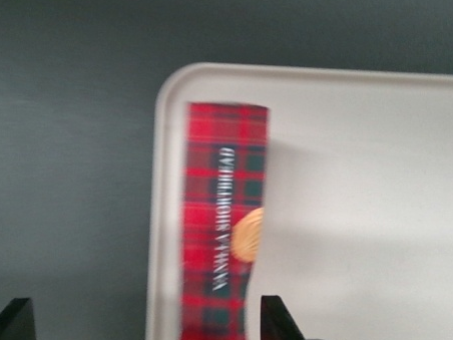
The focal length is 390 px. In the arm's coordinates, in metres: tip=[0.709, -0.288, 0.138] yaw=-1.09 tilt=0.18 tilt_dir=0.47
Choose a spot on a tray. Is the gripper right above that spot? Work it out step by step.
Tray: at (371, 221)
Where the gripper would land: (156, 247)
Offset right in the picture ≈ 0.164 m
Offset up in the picture ≈ 0.017 m
Picture right, in the arm's axes = (cos(yaw), sin(yaw)) = (cos(-1.09), sin(-1.09)) = (0.462, -0.887)
Picture up, in the arm's axes = (-sin(yaw), cos(yaw)) = (0.887, 0.462)
Move = offset right * picture right + offset up * picture up = 0.164 * (0.462, -0.887) + 0.017 * (0.887, 0.462) = (0.091, -0.138) m
New position = tip + move = (0.709, -0.288) + (0.091, -0.138) = (0.800, -0.426) m
Length of the move = sqrt(0.091^2 + (-0.138)^2) = 0.165 m
Lined up (within 0.02 m)? 0.165 >= 0.02, so no
